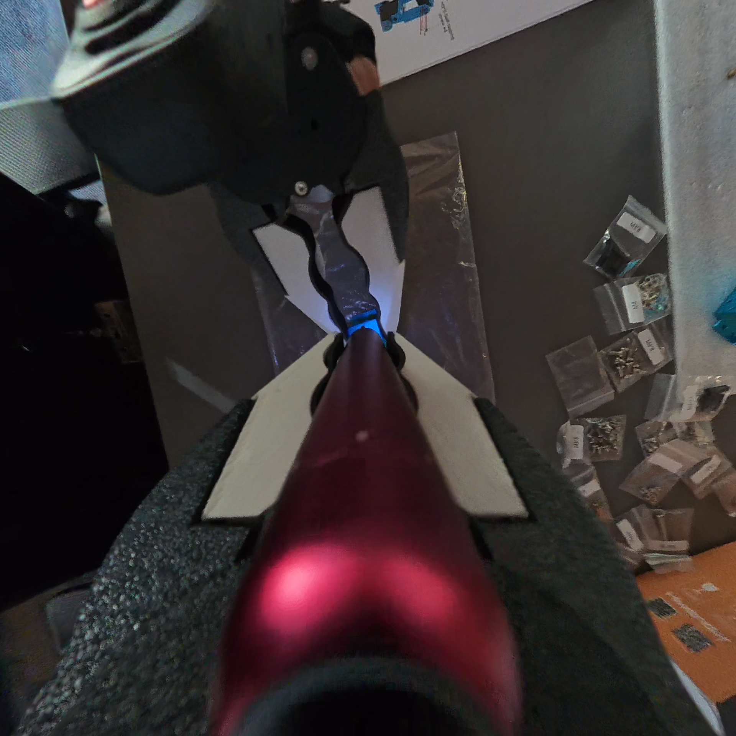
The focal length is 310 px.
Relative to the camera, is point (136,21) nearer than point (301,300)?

Yes

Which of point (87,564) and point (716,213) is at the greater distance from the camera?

point (87,564)

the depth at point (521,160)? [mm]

237

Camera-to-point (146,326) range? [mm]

246

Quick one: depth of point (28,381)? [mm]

258

